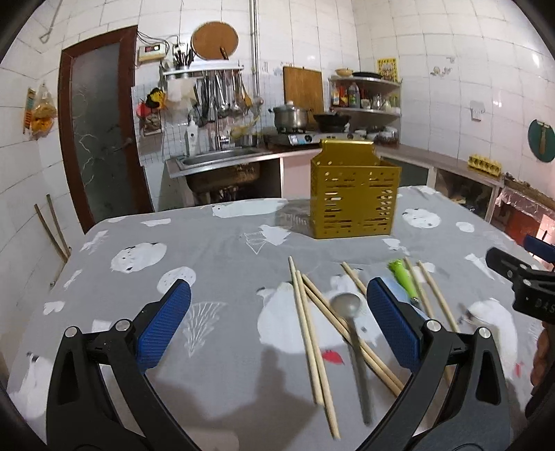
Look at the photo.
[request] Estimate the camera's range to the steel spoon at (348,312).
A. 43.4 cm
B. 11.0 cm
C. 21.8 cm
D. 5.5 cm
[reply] C
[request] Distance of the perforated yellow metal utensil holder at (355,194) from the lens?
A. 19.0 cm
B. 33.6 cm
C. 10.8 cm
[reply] B
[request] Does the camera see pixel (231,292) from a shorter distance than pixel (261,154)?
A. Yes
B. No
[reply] A
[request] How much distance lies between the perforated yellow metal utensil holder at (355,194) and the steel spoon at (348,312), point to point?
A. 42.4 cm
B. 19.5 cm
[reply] B
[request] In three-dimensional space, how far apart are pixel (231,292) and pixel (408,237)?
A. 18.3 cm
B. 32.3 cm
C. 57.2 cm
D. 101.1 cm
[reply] B
